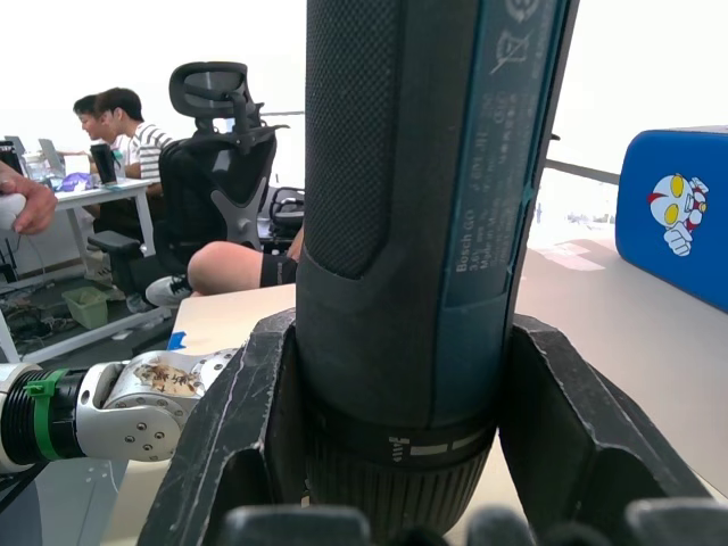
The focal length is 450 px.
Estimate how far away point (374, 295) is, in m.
0.061
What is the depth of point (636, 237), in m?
0.640
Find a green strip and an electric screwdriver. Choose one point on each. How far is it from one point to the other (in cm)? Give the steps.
Green strip: pixel (41, 389), depth ≈ 26.2 cm
Electric screwdriver: pixel (430, 93), depth ≈ 5.3 cm
Difference across the image ≈ 22.2 cm
Depth difference = 26.2 − 5.3 = 20.9 cm
Distance = √(difference across the image² + depth difference²) = √(22.2² + 20.9²) = 30.5 cm
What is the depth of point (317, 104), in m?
0.060
